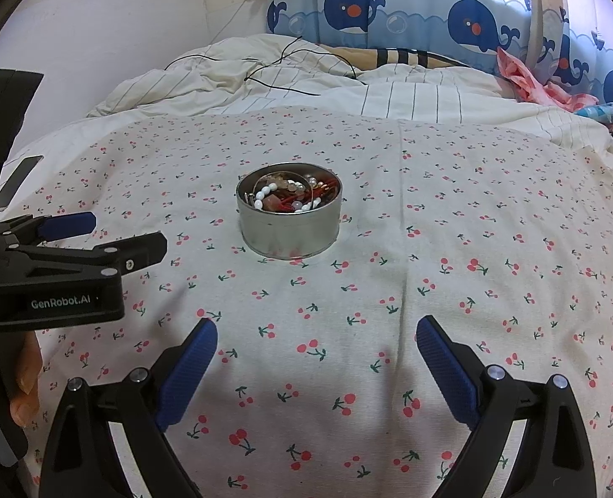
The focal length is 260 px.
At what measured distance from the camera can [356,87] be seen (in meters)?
0.515

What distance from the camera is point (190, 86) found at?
604 mm

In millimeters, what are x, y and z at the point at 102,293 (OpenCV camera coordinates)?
(-82, 17, 78)

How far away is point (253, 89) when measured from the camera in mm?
662

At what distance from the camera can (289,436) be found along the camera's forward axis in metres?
0.120

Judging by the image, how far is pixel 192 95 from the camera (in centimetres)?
60.9

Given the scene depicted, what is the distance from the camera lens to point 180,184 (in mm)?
315

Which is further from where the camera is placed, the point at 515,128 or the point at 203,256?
the point at 515,128

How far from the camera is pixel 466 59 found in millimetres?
630

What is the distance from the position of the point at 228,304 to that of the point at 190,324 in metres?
0.034

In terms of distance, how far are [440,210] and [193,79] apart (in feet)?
2.528

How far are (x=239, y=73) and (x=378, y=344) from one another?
2.698ft

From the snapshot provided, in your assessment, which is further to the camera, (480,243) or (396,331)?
(480,243)

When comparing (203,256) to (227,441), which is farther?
(203,256)

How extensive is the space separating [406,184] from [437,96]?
1.233 ft

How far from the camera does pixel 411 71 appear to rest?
63.8 cm

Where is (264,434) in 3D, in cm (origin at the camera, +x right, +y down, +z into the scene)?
(-2.6, 10.9, 12.2)
